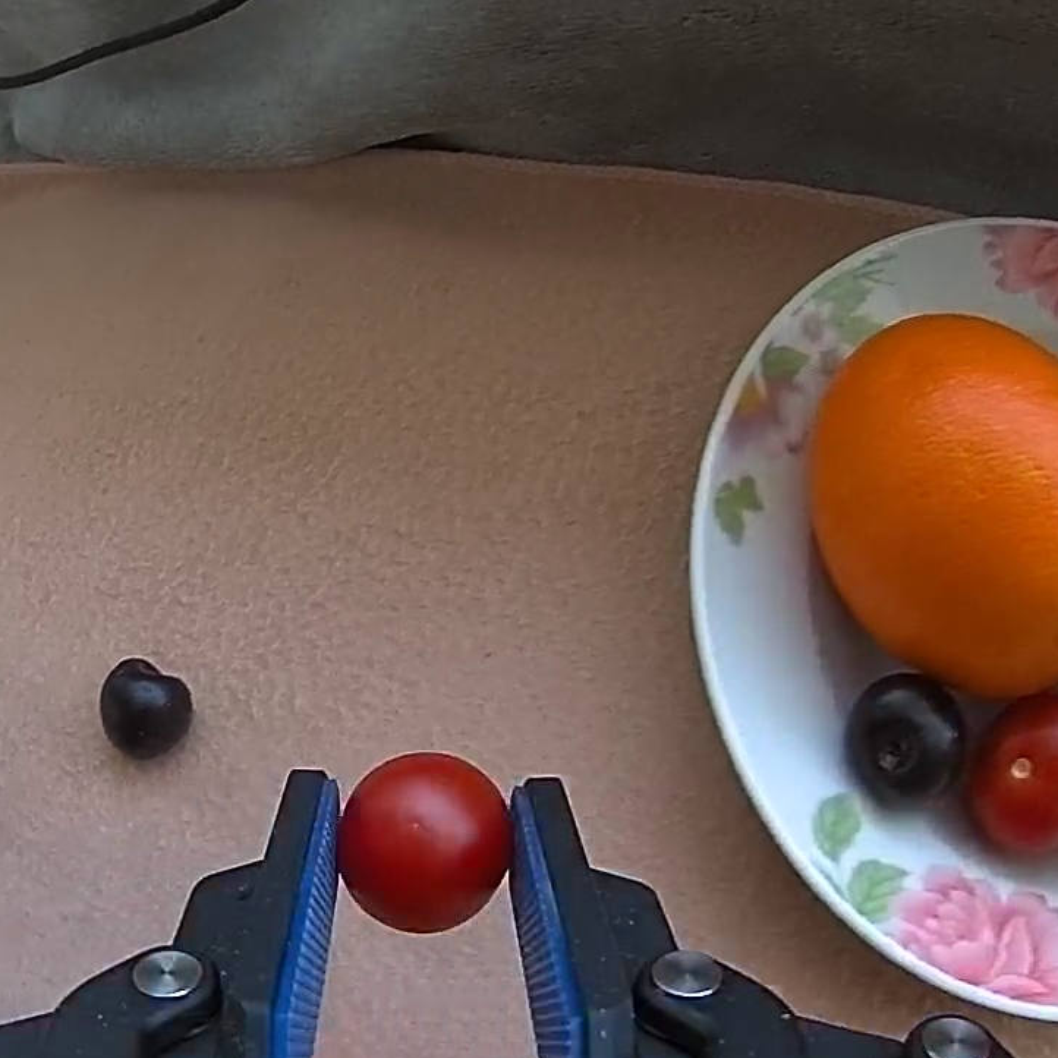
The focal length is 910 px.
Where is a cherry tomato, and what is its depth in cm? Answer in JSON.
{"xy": [427, 835], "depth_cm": 10.9}
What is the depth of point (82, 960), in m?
0.201
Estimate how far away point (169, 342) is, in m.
0.273
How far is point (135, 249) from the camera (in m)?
0.296
